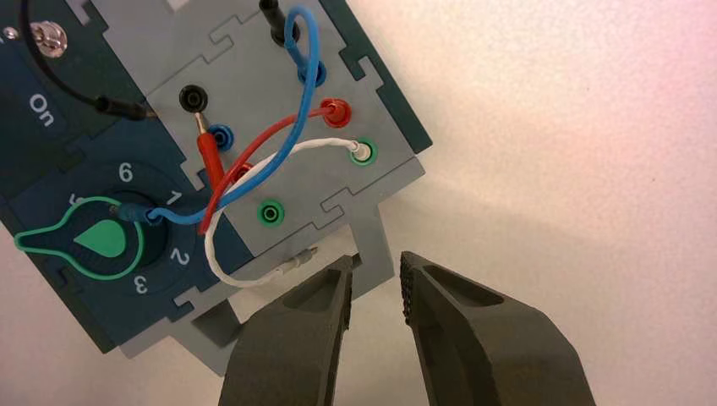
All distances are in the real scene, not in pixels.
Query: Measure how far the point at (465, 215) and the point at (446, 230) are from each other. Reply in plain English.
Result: Straight-line distance, the point at (465, 215) to the point at (446, 230): 0.6 in.
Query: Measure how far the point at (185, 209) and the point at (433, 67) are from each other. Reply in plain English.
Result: Straight-line distance, the point at (185, 209) to the point at (433, 67): 6.3 in.
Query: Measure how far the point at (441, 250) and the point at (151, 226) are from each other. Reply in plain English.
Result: Straight-line distance, the point at (441, 250) to the point at (151, 226): 6.4 in.
